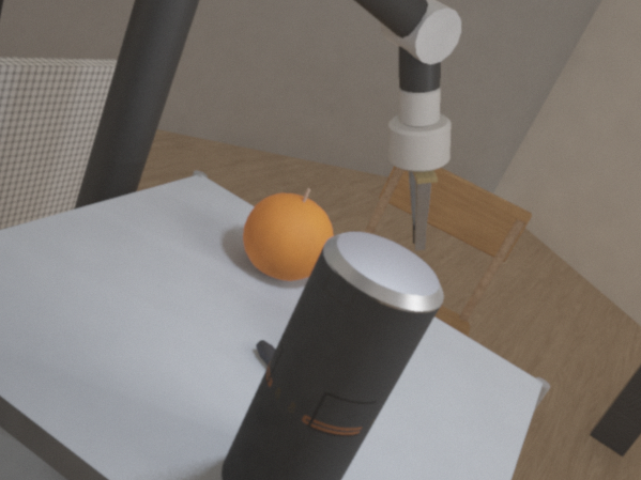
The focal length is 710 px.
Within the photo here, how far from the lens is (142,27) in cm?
56.5

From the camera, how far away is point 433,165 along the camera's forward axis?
2.781ft

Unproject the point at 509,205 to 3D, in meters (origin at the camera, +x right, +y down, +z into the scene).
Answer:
(0.545, -0.098, 2.037)

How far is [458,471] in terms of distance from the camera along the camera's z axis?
409mm

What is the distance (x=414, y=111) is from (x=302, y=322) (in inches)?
22.96

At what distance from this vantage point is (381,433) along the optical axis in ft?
1.349

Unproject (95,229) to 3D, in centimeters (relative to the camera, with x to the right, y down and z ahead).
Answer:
(-15.2, -0.7, 48.1)

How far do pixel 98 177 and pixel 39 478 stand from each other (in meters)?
0.255

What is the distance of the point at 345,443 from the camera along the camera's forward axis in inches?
11.66

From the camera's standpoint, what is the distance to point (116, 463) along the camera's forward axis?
0.317 m

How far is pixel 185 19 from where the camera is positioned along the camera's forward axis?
571 millimetres

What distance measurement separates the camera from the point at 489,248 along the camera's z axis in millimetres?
2093

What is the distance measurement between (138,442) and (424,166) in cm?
58.3

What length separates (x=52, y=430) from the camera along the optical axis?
319 mm

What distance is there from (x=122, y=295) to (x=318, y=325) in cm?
19.2

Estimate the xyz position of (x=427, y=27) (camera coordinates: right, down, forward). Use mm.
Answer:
(114, -227, 759)

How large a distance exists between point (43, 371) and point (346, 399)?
160mm
